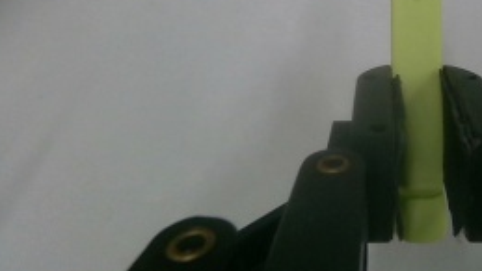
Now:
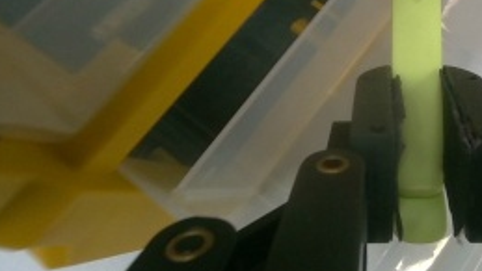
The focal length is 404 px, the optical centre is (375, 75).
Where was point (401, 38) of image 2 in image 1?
moved
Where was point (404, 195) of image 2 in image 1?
moved
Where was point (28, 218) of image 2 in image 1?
out of view
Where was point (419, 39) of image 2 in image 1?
moved
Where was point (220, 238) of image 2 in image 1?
on the gripper
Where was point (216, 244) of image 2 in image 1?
on the gripper
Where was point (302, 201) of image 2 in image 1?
on the gripper
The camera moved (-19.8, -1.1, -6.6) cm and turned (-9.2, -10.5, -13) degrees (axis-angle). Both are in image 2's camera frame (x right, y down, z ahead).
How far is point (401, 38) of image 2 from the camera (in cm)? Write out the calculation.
Match in image 1: it moved, so can't triangulate
Estimated depth ~ 9.1 cm
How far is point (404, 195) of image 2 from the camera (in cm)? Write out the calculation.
Match in image 1: it moved, so can't triangulate
Estimated depth ~ 8.5 cm
